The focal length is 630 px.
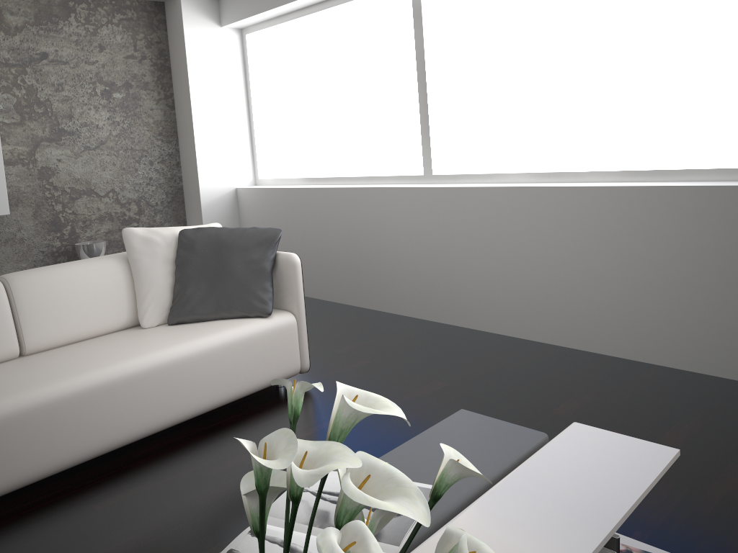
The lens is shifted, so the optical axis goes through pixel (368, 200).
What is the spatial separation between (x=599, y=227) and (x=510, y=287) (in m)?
0.66

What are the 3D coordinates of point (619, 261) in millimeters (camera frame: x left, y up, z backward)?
(-1241, -304, -3143)

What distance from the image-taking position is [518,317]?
361 centimetres

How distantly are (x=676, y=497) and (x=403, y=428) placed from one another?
1027 mm

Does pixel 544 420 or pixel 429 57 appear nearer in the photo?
pixel 544 420

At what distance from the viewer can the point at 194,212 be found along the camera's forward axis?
5.46m

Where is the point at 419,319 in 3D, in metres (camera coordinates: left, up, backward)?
(-0.33, -0.78, -4.16)

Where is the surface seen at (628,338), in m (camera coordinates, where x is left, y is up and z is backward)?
(-1.29, -0.69, -3.16)

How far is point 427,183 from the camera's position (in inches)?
168

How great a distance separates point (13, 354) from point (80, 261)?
0.53 meters

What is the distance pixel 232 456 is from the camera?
8.07 feet

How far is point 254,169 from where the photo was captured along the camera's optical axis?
5714 mm

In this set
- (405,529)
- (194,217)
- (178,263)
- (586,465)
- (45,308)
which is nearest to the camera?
(405,529)

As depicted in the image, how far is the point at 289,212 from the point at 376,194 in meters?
1.02

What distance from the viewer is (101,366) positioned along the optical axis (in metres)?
2.47

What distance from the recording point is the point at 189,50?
17.3ft

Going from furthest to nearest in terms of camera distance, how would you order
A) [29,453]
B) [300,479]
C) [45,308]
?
1. [45,308]
2. [29,453]
3. [300,479]

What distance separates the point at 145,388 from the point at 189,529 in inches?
26.8

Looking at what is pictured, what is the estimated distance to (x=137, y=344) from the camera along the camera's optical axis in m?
2.74

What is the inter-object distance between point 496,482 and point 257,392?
68.6 inches

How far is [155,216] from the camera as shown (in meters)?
5.37

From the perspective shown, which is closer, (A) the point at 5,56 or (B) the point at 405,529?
(B) the point at 405,529

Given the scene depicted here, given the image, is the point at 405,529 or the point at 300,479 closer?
the point at 300,479
